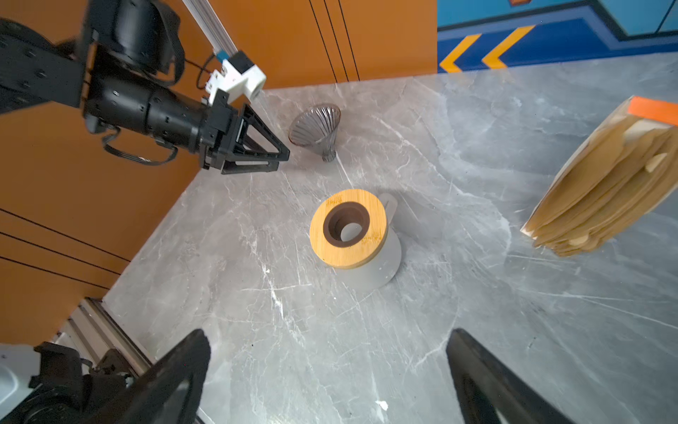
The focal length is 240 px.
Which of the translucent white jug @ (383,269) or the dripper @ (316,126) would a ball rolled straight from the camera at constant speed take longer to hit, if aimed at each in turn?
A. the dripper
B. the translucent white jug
A. the dripper
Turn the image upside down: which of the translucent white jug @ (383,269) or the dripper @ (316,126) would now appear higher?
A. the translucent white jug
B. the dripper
A. the translucent white jug
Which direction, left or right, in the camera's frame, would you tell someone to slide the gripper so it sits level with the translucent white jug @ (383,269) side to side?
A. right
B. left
A. right
